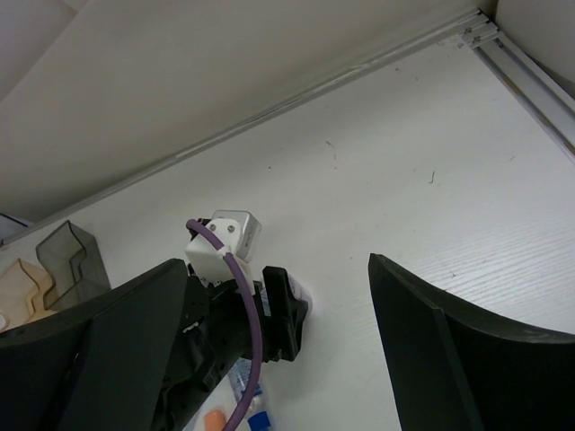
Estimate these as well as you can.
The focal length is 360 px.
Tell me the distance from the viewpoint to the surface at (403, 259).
approximately 17.1 inches
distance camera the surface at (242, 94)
approximately 25.7 inches
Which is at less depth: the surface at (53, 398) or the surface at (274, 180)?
the surface at (53, 398)
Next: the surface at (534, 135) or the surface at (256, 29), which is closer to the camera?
the surface at (534, 135)
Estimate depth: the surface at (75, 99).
approximately 23.2 inches
